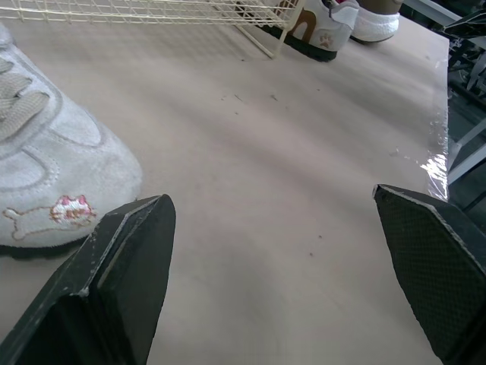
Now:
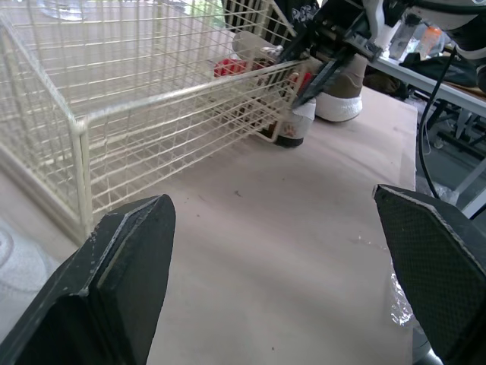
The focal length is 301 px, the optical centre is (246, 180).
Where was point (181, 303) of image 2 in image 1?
[228, 189]
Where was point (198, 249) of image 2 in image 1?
[240, 143]
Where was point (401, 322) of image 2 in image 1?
hidden
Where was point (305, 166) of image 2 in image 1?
[339, 81]
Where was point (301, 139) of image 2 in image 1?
[335, 52]
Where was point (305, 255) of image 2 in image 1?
[345, 160]
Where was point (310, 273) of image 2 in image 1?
[351, 177]
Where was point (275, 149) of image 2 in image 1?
[307, 61]
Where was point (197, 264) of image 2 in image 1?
[240, 156]
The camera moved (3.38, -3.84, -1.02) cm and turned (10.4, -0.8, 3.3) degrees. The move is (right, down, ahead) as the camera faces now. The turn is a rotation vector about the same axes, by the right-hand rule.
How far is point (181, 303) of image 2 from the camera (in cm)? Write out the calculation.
In image 1: (228, 189)
Lens distortion: small
Without the rotation = (228, 189) rotated by (-10.4, 0.8, -3.3) degrees = (234, 245)
Disparity in y = 245 − 303 = -58 px
Pixels from centre = 245 − 180 = 65 px
Depth = (focal length × move down − pixels from centre × move ahead) ÷ disparity = (301 × (-3.84) − 65 × (-1.02)) ÷ (-58) = (-1155.84 − (-66.3)) ÷ (-58) = -1089.54 ÷ (-58) = 18.8 cm
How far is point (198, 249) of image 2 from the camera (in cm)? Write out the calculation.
In image 1: (240, 143)
Lens distortion: small
Without the rotation = (240, 143) rotated by (-10.4, 0.8, -3.3) degrees = (244, 198)
Disparity in y = 198 − 249 = -51 px
Pixels from centre = 198 − 180 = 18 px
Depth = (focal length × move down − pixels from centre × move ahead) ÷ disparity = (301 × (-3.84) − 18 × (-1.02)) ÷ (-51) = (-1155.84 − (-18.36)) ÷ (-51) = -1137.48 ÷ (-51) = 22.3 cm
